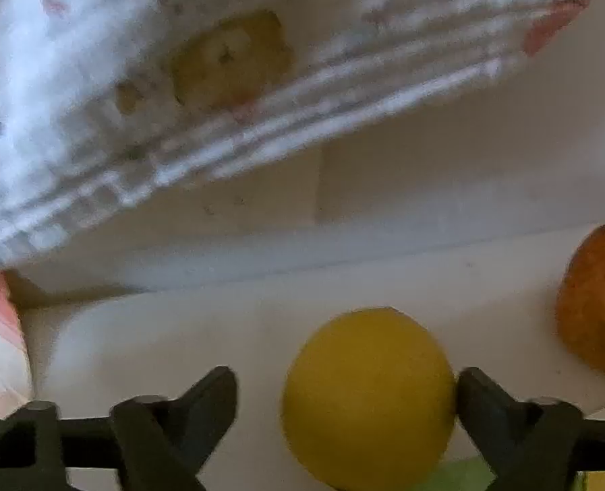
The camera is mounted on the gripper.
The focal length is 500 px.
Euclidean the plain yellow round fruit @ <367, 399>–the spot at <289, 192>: 0.088 meters
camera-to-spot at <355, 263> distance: 0.217 meters
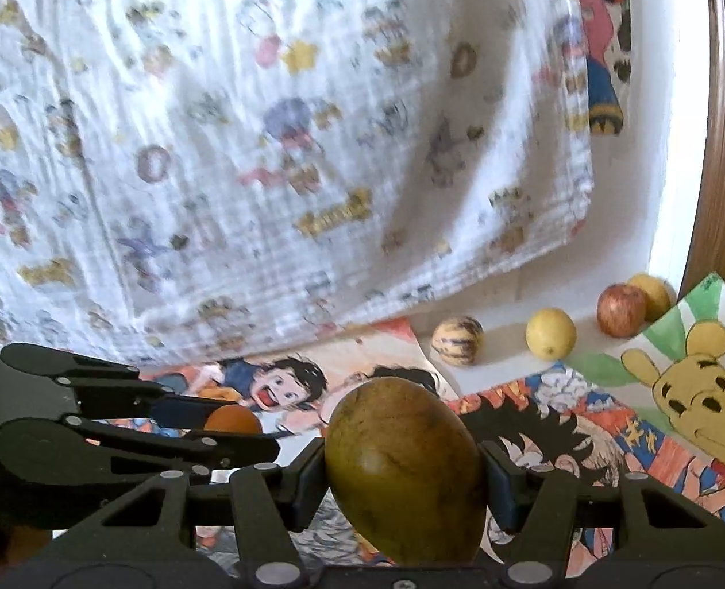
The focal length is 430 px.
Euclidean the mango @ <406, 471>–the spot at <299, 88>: 0.326 meters
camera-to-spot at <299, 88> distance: 0.335 meters
